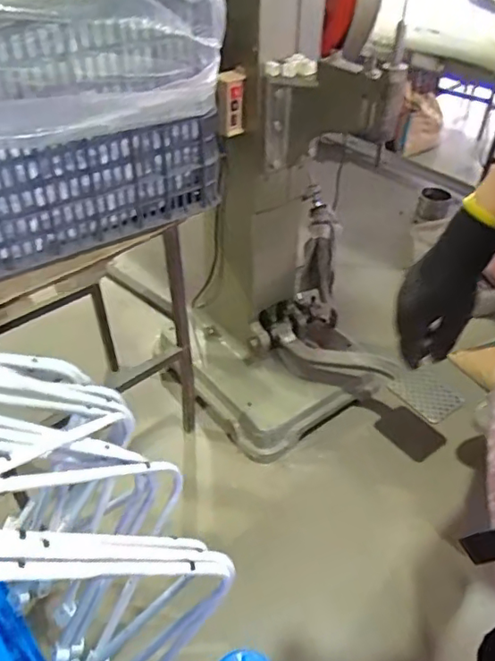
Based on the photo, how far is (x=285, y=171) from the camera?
129.6 cm

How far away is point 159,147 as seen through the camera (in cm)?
97.9

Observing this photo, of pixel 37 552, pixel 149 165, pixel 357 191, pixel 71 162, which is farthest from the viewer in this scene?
pixel 357 191

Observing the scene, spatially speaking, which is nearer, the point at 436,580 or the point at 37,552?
the point at 37,552

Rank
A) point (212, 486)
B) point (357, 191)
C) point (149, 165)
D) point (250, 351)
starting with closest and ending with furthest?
point (149, 165) < point (212, 486) < point (250, 351) < point (357, 191)

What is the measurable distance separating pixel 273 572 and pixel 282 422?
39.7 centimetres

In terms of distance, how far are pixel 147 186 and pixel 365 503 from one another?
3.041 ft

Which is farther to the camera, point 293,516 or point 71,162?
point 293,516

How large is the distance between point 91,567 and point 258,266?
1.01 m

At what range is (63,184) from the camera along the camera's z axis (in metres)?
0.92

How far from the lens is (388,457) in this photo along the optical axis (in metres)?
1.48

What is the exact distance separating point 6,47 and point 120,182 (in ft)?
0.94

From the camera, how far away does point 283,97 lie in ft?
3.68

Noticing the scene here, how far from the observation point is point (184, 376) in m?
1.40

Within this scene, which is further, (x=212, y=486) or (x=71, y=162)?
(x=212, y=486)

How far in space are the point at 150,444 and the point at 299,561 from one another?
1.699ft

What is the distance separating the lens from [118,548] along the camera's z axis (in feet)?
2.11

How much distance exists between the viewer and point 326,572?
1.21m

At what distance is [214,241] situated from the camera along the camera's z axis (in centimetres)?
151.5

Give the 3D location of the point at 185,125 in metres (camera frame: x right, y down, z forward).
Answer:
(-0.111, -0.364, 0.980)

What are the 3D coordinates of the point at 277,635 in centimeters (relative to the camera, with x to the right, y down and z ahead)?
(5.9, 60.3, 107.3)

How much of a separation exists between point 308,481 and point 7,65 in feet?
3.70

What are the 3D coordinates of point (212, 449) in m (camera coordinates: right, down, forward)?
(-0.099, 0.333, 1.520)
